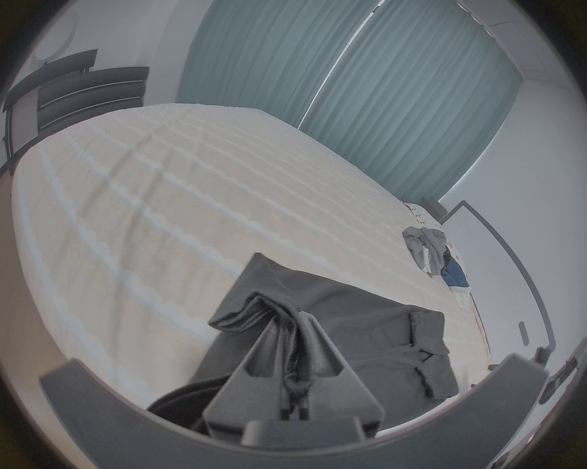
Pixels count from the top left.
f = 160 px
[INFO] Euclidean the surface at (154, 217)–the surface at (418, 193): 200.2 cm
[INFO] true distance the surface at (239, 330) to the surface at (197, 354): 4.5 cm
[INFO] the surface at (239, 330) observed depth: 11.8 cm
